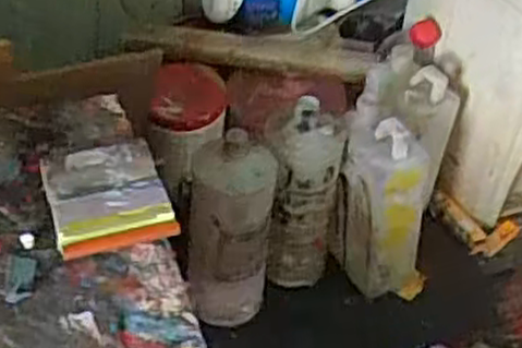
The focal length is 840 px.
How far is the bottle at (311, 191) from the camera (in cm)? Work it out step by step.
Edge pixels: (314, 95), (282, 287)
Physical size ~ 20.5 cm
Size in the image = sqrt((314 - 282)**2 + (287 - 95)**2) = 195 px
Depth = focal length * physical size / size in the image = 840 * 20.5 / 195 = 88.3 cm
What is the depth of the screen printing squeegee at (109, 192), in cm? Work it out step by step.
Edge pixels: (51, 216), (166, 190)
Physical size ~ 9.1 cm
Size in the image = sqrt((166 - 51)**2 + (216 - 190)**2) = 118 px
Depth = focal length * physical size / size in the image = 840 * 9.1 / 118 = 64.8 cm
